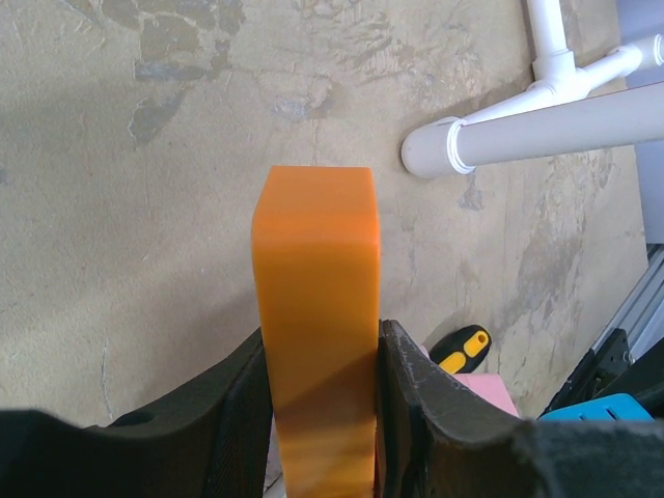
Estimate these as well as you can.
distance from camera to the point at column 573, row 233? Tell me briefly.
About 46.4 centimeters from the camera.

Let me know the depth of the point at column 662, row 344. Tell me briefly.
Roughly 19.6 centimeters.

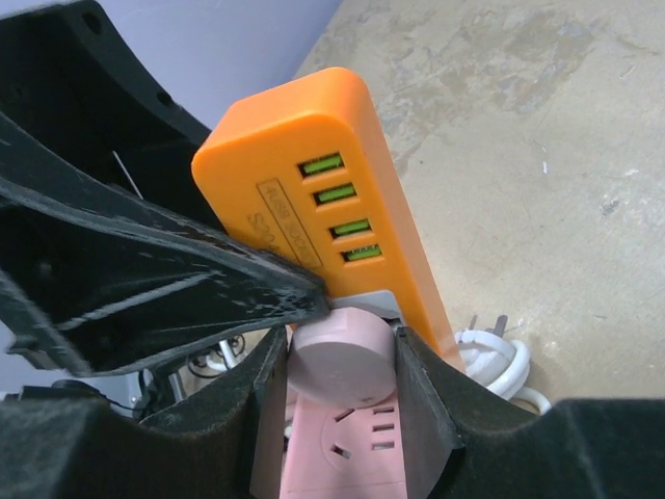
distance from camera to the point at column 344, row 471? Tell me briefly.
About 14.1 centimeters from the camera.

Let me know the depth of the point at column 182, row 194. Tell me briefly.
Roughly 18.2 centimeters.

